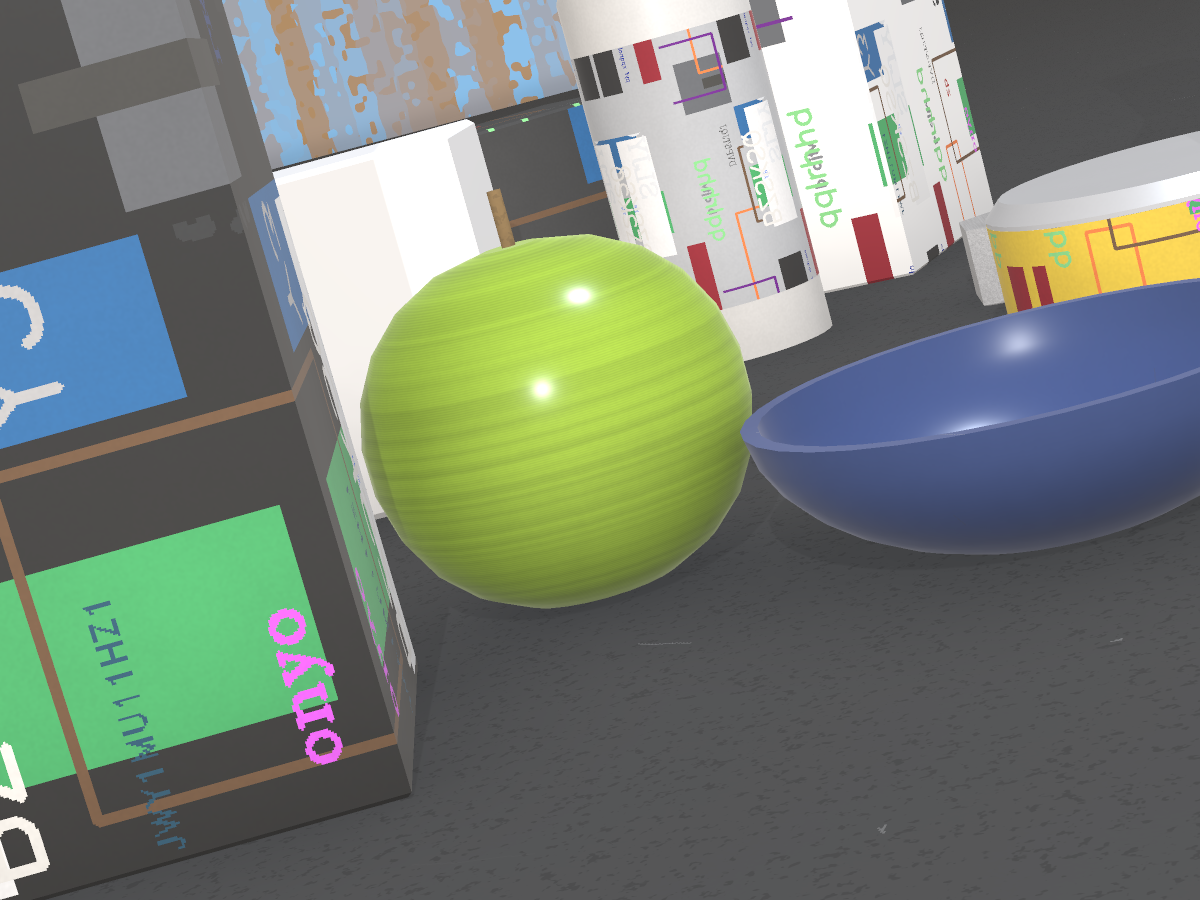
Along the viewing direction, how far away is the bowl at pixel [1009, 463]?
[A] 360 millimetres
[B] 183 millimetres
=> A
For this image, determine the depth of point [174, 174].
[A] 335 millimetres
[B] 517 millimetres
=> A
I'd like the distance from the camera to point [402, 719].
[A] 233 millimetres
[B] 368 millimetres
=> B
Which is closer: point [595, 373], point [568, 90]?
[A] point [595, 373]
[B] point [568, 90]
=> A
